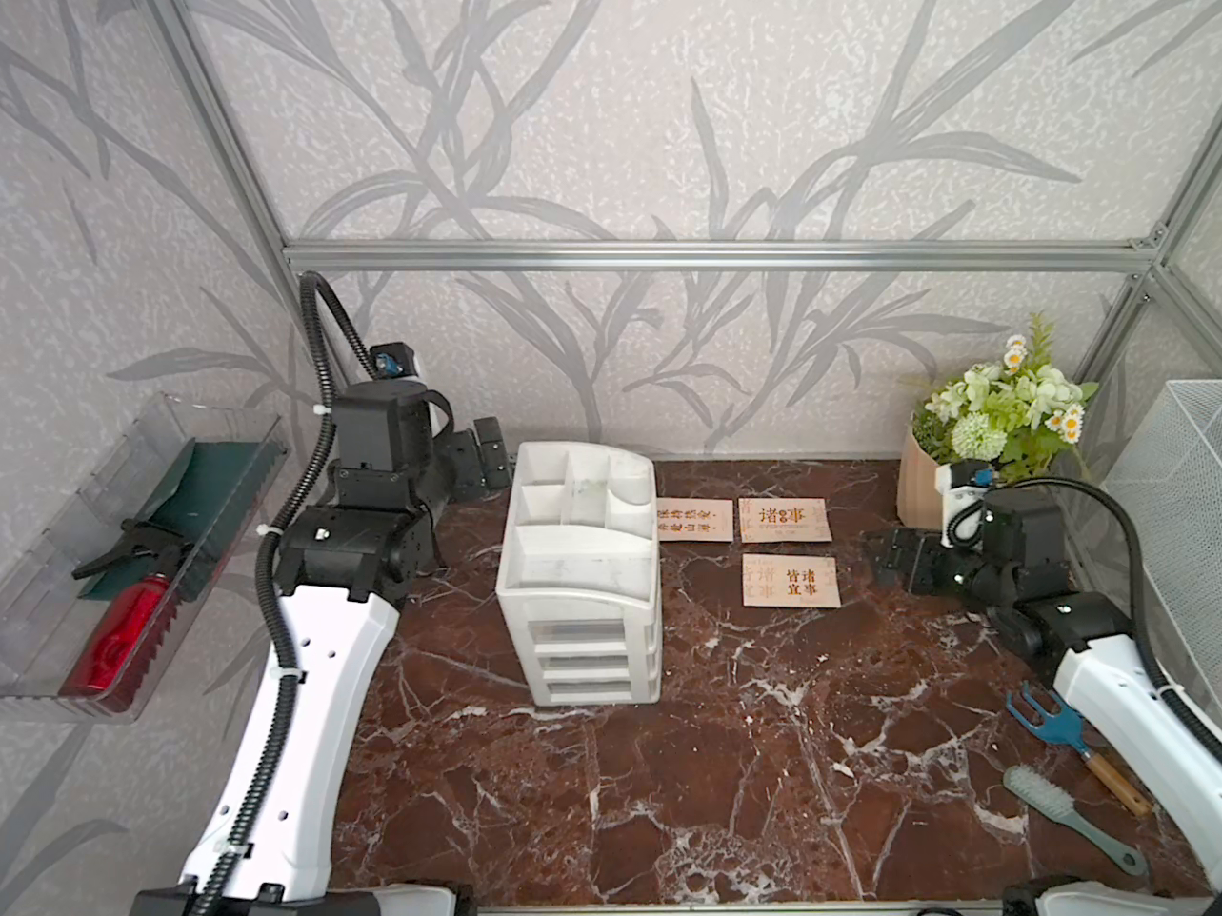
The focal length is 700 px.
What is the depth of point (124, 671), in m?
0.562
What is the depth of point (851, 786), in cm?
87.7
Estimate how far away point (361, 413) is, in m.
0.485
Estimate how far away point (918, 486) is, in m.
1.036
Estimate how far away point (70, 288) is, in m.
0.656
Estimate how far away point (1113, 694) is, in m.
0.516
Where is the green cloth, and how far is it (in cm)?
(204, 498), 75.2 cm
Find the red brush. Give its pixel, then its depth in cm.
(123, 651), 59.1 cm
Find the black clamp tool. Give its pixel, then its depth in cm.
(170, 548), 66.7 cm
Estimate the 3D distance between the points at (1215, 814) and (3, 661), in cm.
92.1
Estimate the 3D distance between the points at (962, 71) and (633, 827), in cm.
96.9
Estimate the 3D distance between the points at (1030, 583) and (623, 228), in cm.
68.5
